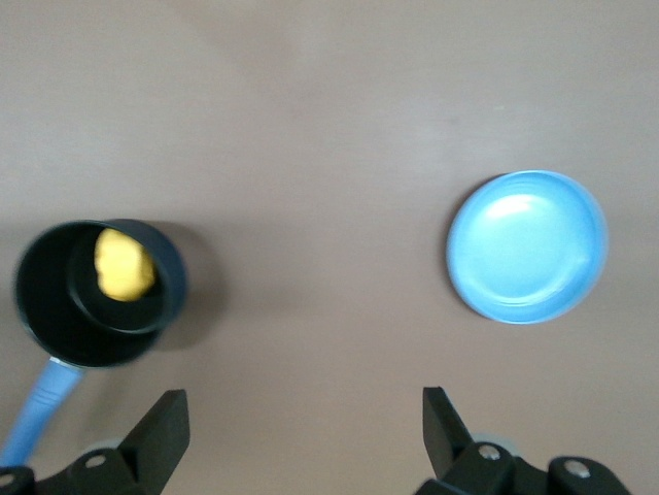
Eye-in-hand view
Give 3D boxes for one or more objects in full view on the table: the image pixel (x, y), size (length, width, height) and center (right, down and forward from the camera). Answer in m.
1. blue plate: [529, 246]; [0.200, 0.192, 0.021]; [0.250, 0.002, 0.510] m

